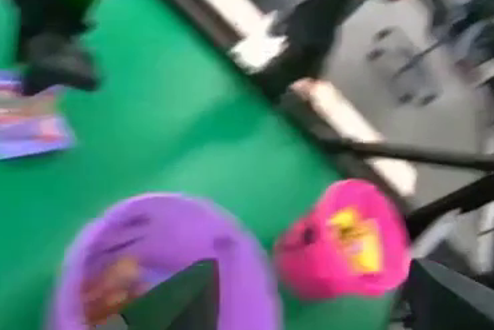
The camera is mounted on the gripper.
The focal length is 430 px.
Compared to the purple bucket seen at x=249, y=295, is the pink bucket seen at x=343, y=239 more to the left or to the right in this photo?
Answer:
right
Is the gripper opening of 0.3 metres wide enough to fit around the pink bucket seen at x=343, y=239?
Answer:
yes
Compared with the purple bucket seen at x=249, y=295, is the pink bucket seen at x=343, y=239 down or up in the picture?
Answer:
up
